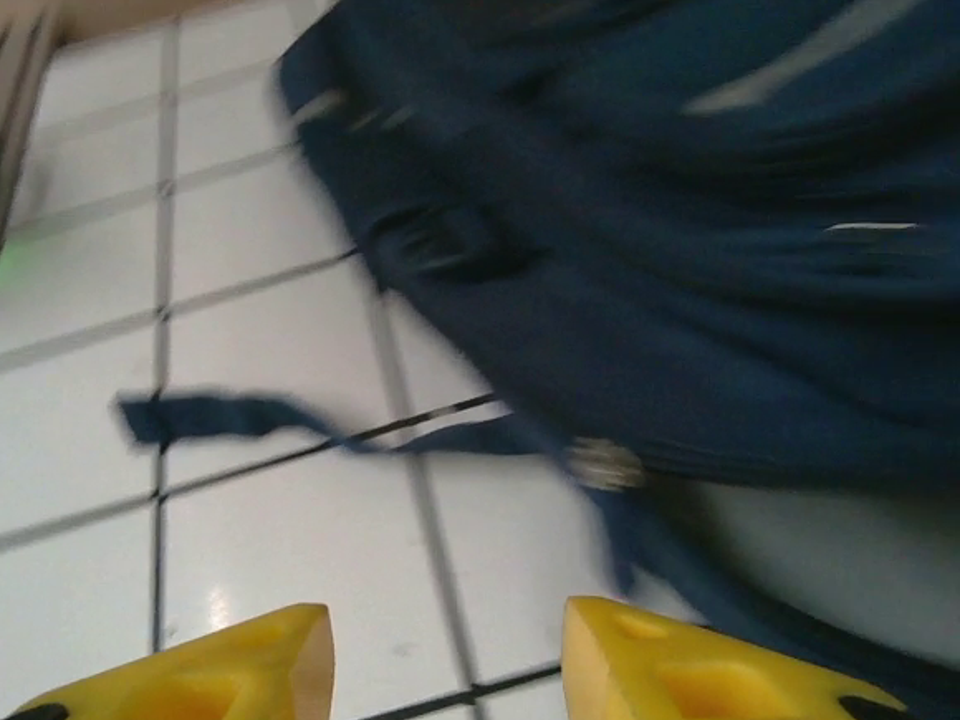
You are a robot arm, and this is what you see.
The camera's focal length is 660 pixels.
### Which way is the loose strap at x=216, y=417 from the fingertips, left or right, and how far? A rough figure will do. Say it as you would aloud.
Left by four inches.

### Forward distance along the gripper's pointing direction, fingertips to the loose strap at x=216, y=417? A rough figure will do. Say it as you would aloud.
Seven inches.

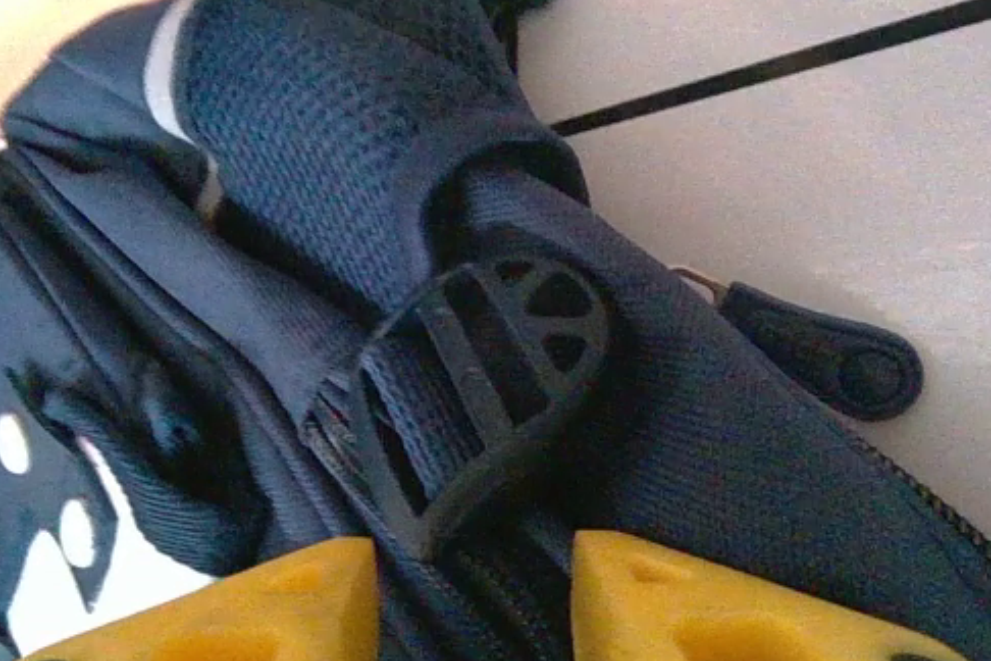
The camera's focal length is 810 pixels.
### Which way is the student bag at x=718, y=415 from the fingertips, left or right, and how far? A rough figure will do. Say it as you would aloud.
Right by one inch.

